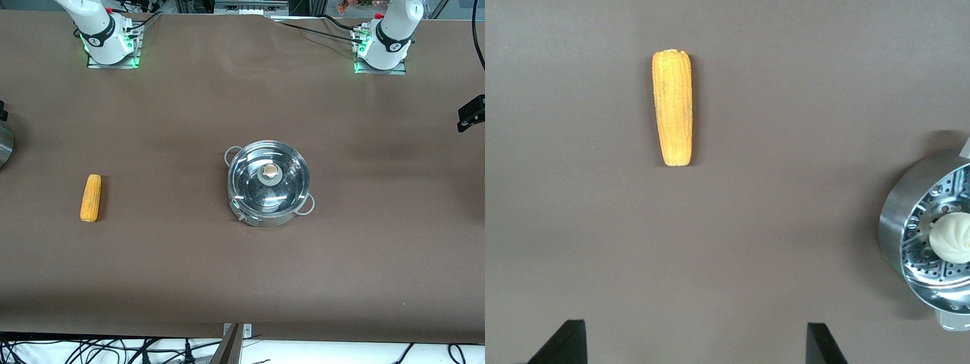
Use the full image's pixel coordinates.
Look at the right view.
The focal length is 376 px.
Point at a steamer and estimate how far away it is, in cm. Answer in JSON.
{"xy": [908, 215], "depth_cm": 50.3}
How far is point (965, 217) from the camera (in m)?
0.558
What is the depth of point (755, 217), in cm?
58.6
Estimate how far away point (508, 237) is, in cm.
59.1
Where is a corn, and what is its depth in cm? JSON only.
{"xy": [674, 106], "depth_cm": 49.3}
